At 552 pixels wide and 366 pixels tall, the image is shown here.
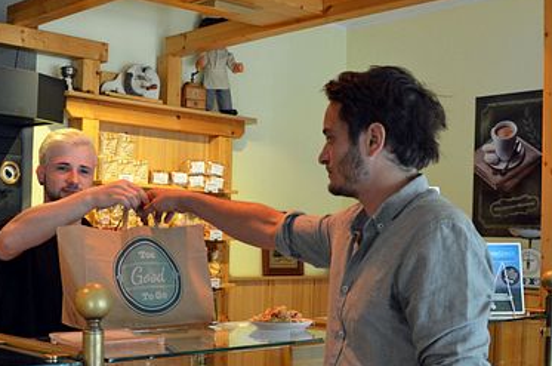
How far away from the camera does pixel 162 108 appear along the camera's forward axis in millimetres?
5108

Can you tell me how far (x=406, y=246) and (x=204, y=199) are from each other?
0.77 metres

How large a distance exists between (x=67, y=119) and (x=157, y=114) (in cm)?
57

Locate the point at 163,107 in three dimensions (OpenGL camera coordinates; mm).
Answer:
(-639, 426, -5085)

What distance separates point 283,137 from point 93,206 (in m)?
4.06

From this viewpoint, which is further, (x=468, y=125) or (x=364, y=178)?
(x=468, y=125)

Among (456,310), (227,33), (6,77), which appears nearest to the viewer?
(456,310)

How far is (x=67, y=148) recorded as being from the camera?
2428 millimetres

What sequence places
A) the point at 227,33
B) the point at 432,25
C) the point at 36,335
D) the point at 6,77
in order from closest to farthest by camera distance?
the point at 36,335 → the point at 6,77 → the point at 227,33 → the point at 432,25

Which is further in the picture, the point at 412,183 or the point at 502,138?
the point at 502,138

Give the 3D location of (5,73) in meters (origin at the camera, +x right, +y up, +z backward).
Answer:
(-1.24, 0.50, -4.09)

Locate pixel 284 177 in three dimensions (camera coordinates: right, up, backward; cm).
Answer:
(6, 4, -607)

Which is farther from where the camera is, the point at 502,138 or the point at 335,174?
the point at 502,138

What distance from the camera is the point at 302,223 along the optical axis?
7.00 feet

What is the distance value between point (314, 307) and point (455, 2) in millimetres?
2164

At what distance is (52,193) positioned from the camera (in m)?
2.48

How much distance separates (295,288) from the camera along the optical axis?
589 centimetres

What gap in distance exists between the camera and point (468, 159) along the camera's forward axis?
5768 millimetres

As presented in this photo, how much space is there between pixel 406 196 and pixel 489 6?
14.1ft

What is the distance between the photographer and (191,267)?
205cm

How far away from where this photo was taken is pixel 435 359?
5.00 ft

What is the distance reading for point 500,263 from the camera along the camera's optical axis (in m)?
2.88

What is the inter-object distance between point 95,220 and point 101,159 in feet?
1.53
